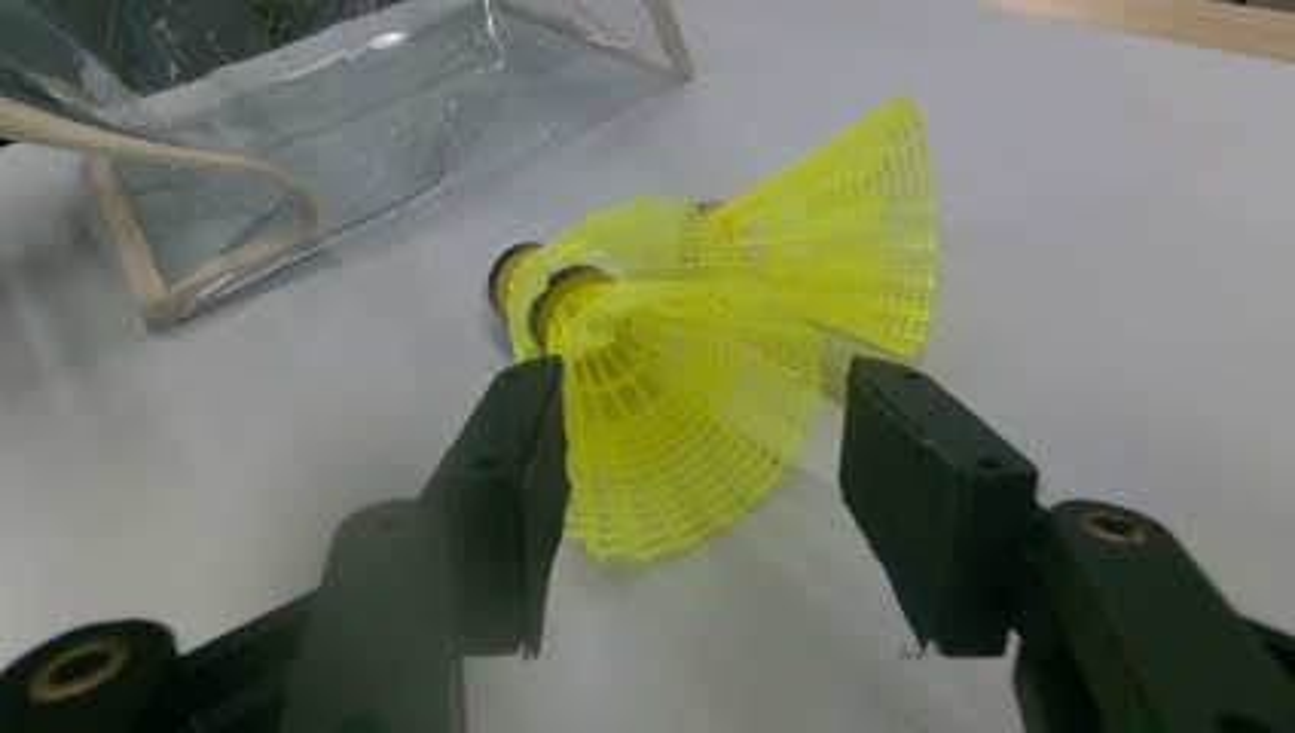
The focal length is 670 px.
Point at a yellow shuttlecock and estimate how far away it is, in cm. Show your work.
Pixel: (688, 358)
Edge pixels: (627, 558), (662, 282)
Size in the image = √((662 - 627)² + (558 - 282)²) = 278 px
Physical size ≈ 6.3 cm
Distance from the camera = focal length · physical size / size in the image = 670 · 6.3 / 278 = 15.2 cm
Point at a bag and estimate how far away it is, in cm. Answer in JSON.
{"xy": [273, 117], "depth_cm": 34.7}
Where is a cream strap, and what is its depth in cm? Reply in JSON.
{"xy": [154, 297], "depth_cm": 23.6}
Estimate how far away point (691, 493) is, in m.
0.158
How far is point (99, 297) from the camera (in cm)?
25.7
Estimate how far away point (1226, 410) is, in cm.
15.2
